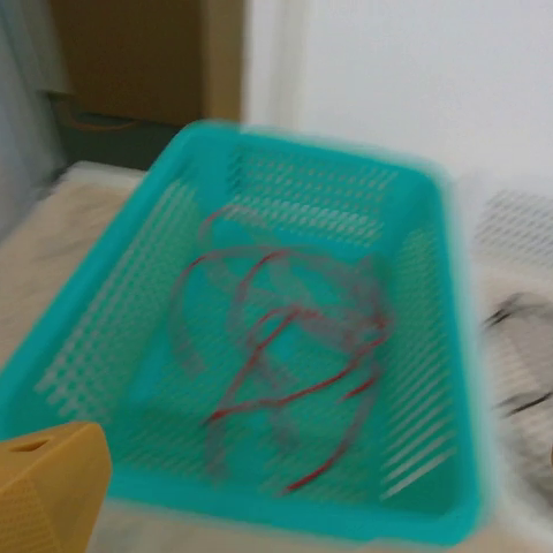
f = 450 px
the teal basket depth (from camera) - 12.0 in
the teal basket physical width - 10.1 in
